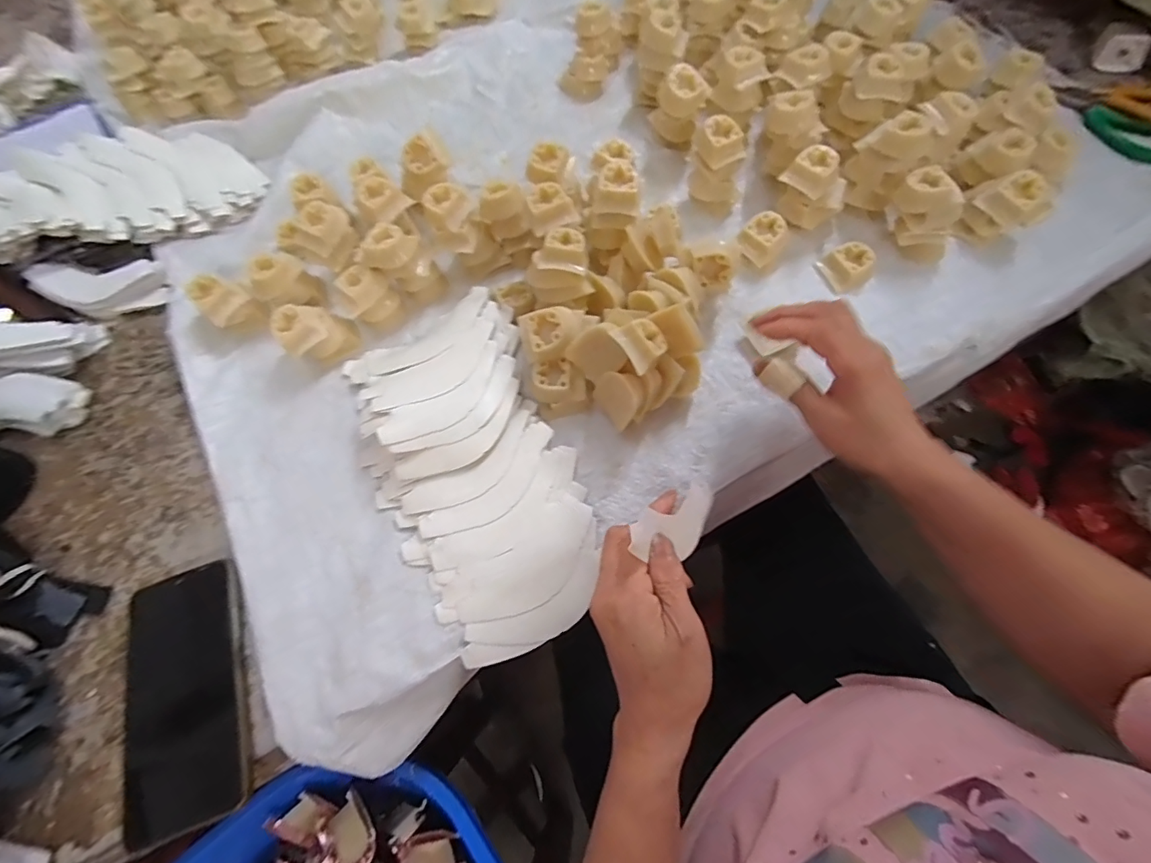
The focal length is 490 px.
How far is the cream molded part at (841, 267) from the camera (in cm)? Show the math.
Opposite edges: (827, 283), (872, 249)
Physical size across the view ≈ 5.0 cm
Size in the image = √((872 - 827)² + (283 - 249)²) = 56 px
Distance = focal length · physical size / size in the image = 490 · 5.0 / 56 = 43.8 cm
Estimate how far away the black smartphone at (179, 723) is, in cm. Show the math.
Opposite edges: (186, 571), (186, 832)
Physical size across the view ≈ 17.6 cm
Size in the image = 832 - 571 = 261 px
Distance = focal length · physical size / size in the image = 490 · 17.6 / 261 = 33.0 cm
